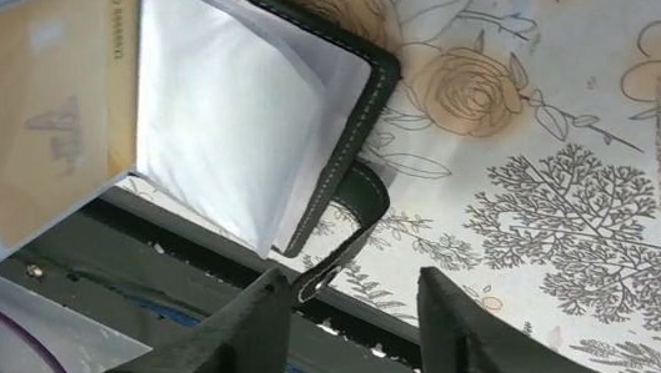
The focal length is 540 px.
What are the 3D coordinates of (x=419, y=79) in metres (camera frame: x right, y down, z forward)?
(0.023, -0.028, 0.142)

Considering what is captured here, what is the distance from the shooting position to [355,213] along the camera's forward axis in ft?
0.601

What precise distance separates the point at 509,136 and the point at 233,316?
0.282 feet

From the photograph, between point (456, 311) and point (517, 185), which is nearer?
point (456, 311)

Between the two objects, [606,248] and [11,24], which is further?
[606,248]

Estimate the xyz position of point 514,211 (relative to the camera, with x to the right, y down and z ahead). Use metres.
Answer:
(0.056, 0.008, 0.161)

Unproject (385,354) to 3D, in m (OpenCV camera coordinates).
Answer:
(0.026, 0.080, 0.251)

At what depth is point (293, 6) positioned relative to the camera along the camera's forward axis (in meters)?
0.140

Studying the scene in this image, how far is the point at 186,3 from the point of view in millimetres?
151

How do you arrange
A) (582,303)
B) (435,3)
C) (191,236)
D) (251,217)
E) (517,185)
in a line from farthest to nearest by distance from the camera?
(191,236) → (251,217) → (582,303) → (517,185) → (435,3)

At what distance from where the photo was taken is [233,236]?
0.222 meters

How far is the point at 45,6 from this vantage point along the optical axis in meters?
0.129

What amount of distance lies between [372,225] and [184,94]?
74 millimetres

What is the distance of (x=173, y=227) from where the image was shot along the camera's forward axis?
0.806 ft

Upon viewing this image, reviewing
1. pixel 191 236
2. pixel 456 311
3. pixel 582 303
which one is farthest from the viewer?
pixel 191 236

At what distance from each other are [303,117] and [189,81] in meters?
0.039

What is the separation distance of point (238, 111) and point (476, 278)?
10.0 cm

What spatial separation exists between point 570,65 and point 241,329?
0.307 ft

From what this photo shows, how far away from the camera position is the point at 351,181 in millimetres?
175

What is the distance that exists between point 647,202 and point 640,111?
0.030 meters

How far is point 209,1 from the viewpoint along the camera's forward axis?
0.489 ft

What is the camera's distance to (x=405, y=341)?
0.241m
